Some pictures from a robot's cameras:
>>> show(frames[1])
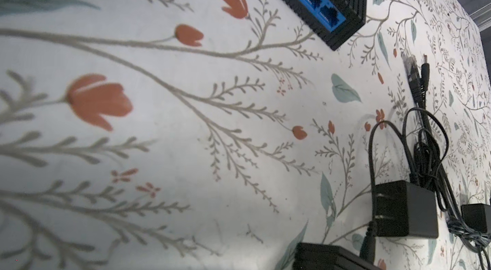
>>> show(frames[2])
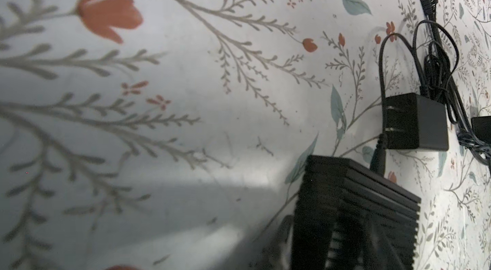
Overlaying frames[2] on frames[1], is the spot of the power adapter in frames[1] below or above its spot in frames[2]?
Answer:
below
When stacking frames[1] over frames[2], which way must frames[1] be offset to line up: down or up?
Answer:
up
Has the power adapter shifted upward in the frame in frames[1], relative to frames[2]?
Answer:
no
